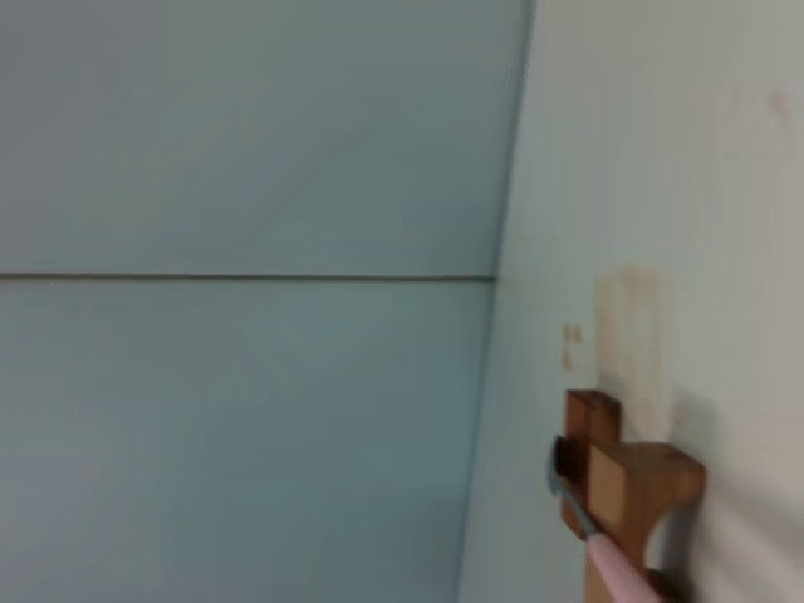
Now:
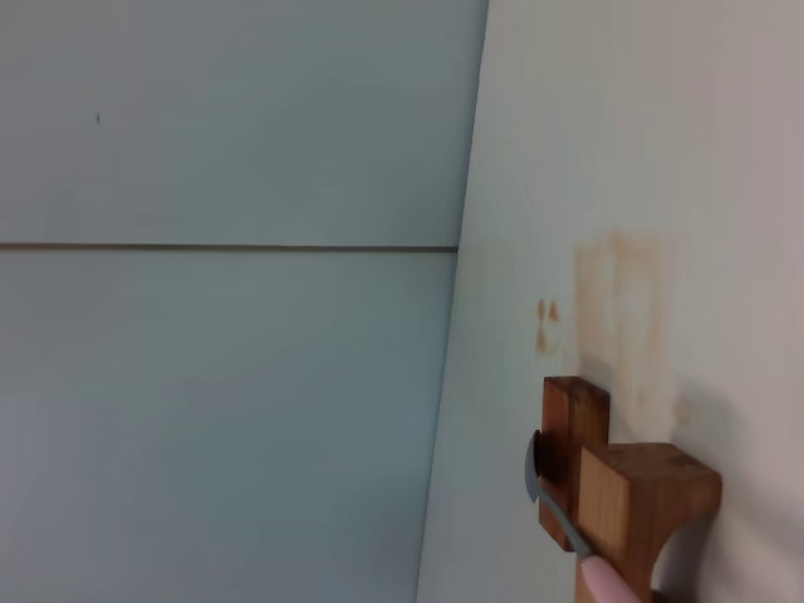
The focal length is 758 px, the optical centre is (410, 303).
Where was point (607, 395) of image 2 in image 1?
[619, 404]
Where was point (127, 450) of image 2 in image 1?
[194, 454]
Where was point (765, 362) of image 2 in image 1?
[738, 372]
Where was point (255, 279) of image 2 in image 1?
[312, 302]
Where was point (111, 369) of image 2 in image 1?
[183, 381]
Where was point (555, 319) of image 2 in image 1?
[579, 341]
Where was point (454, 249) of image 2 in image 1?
[492, 278]
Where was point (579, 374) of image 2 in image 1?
[598, 388]
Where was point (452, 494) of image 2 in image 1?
[488, 503]
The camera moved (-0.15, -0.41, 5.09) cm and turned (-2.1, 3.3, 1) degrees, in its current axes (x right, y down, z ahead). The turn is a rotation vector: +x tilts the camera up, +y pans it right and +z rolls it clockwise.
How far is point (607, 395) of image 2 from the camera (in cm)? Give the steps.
Match in image 1: (619, 404)
Lens distortion: small
Without the rotation = (619, 404) rotated by (2.1, -3.3, -1) degrees = (573, 371)
Disparity in x = 573 - 607 = -34 px
Pixels from centre = 573 - 410 = 163 px
Depth = (focal length × move right - pixels from centre × move ahead) / disparity = (758 × (-0.15) - 163 × 5.09) / (-34) = (-113.7 - 829.67) / (-34) = -943.37 / (-34) = 27.7 cm
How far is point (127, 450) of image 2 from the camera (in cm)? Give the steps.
Match in image 1: (194, 454)
Lens distortion: small
Without the rotation = (194, 454) rotated by (2.1, -3.3, -1) degrees = (150, 432)
Disparity in x = 150 - 127 = 23 px
Pixels from centre = 150 - 410 = -260 px
Depth = (focal length × move right - pixels from centre × move ahead) / disparity = (758 × (-0.15) - (-260) × 5.09) / 23 = (-113.7 - (-1323.4)) / 23 = 1209.7 / 23 = 52.6 cm
